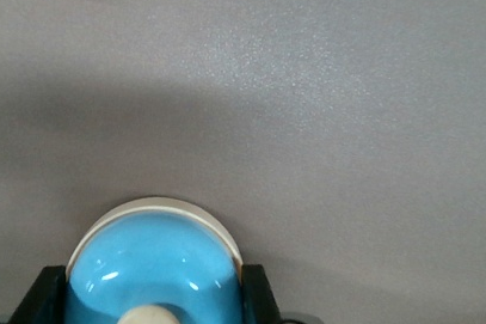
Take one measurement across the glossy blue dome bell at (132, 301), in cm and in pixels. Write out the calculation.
Actual size ~ 5.3 cm
Edge pixels: (66, 301), (241, 301)
Size in pixels = 241 - 66 = 175 px
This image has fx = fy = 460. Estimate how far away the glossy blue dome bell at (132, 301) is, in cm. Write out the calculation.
Depth = focal length * actual size / size in pixels = 460 * 5.3 / 175 = 13.9 cm
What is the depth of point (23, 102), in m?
0.167
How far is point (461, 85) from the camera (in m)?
0.167
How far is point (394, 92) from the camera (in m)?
0.167
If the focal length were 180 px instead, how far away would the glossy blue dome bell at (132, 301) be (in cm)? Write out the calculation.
Depth = focal length * actual size / size in pixels = 180 * 5.3 / 175 = 5.5 cm
